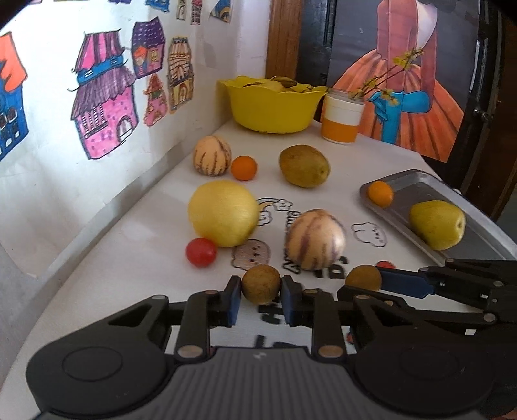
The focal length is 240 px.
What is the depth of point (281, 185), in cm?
30.0
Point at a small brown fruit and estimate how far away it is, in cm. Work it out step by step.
Pixel: (261, 283)
Endpoints: (261, 264), (261, 305)
Size in pixels = 305 - 264 = 41 px
Real size: about 2.5 cm
Distance from the camera = focal length * real size / size in pixels = 240 * 2.5 / 41 = 14.6 cm
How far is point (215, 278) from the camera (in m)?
0.181
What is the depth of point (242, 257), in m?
0.201
